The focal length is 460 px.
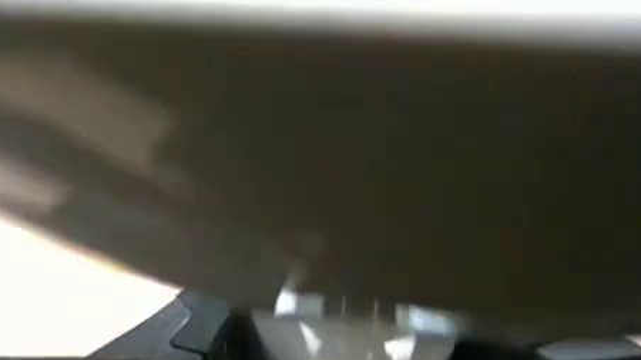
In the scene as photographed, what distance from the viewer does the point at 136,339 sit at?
6.1 cm

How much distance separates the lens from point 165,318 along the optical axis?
2.62 inches

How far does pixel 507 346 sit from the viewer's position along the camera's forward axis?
6.6cm

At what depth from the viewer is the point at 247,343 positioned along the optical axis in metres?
0.078

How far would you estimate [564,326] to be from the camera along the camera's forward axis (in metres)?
0.064

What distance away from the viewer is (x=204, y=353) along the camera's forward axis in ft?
0.191

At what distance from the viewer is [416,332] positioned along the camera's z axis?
0.223ft
